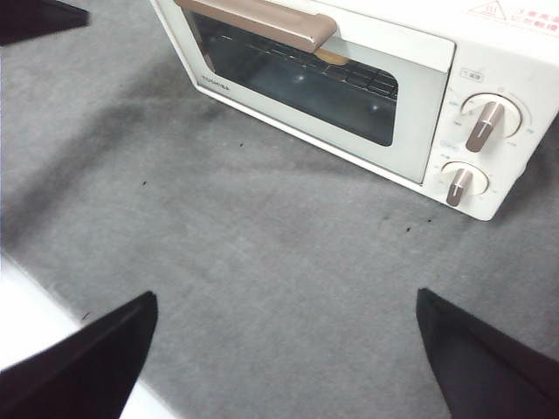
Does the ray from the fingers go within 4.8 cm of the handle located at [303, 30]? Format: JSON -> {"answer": false}
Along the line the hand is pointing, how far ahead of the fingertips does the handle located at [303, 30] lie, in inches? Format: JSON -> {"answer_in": 7.2}
